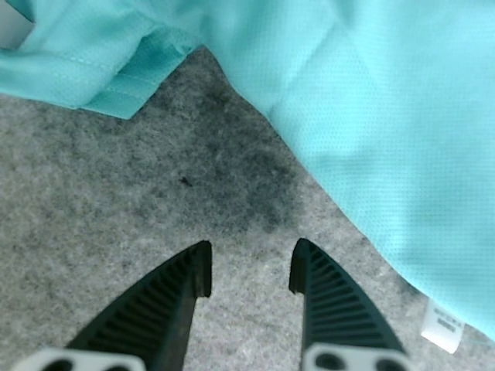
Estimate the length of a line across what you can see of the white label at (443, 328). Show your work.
True span ≈ 1.9 cm
Edges: (424, 316), (460, 340)
Span in the image = sqrt((460 - 424)^2 + (340 - 316)^2) = 43 px
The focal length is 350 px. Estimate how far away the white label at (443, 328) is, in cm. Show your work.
Depth = focal length * true span / span in the image = 350 * 1.9 / 43 = 15.5 cm
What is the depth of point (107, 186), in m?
0.136
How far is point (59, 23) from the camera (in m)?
0.123
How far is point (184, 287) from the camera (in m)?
0.101
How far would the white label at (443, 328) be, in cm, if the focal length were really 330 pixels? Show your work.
Depth = focal length * true span / span in the image = 330 * 1.9 / 43 = 14.6 cm
